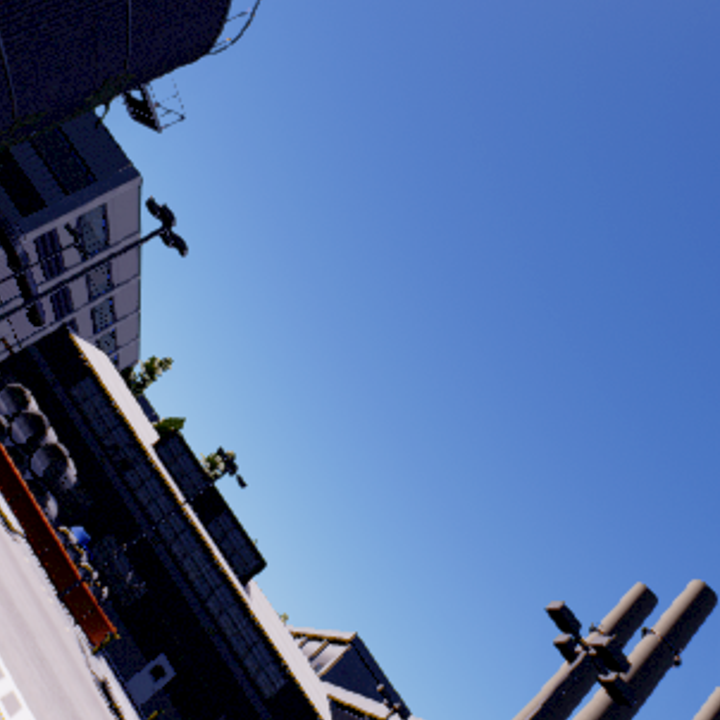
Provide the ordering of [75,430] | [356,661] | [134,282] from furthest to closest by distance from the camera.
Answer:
[356,661] > [134,282] > [75,430]

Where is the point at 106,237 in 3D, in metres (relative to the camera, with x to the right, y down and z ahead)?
(-17.06, -8.61, 50.13)

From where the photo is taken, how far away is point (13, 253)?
41.4 meters

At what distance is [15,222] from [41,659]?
88.5ft

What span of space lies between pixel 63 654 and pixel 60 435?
22545 millimetres

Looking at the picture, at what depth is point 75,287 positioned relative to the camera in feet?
178

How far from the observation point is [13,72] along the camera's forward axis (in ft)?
53.6

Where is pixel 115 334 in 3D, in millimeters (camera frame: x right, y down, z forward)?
(-22340, -2996, 70001)

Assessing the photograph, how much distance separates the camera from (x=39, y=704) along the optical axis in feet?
63.6

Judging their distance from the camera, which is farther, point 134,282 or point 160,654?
point 134,282

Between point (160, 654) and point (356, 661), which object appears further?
point (356, 661)

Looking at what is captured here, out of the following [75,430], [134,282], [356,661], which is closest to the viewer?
[75,430]

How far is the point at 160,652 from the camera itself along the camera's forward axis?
164 feet

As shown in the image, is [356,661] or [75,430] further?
[356,661]

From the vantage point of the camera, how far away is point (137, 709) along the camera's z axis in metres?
46.7

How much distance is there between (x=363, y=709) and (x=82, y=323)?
113 ft

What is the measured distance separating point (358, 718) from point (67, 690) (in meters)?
32.1

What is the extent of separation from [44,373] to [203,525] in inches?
569

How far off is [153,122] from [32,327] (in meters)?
34.8

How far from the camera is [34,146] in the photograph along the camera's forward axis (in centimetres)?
4405

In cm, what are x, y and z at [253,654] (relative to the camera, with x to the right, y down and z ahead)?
(-637, 1655, 4950)

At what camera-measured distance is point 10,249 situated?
41.2m

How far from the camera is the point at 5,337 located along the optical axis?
54209 mm
